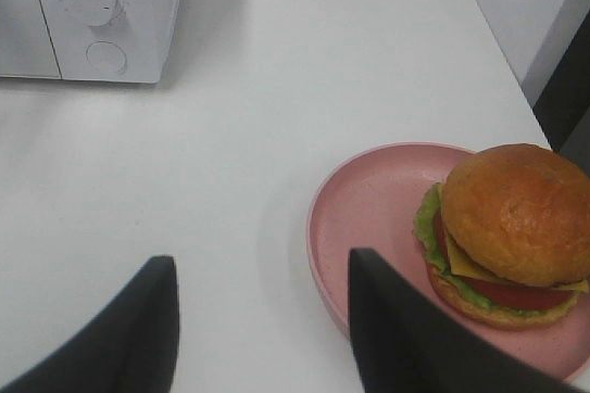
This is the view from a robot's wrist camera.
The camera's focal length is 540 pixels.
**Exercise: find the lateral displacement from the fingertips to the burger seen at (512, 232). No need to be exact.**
right by 15 centimeters

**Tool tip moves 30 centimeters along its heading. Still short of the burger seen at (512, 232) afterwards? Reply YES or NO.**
NO

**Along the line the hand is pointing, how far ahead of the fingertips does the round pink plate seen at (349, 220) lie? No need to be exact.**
27 centimeters

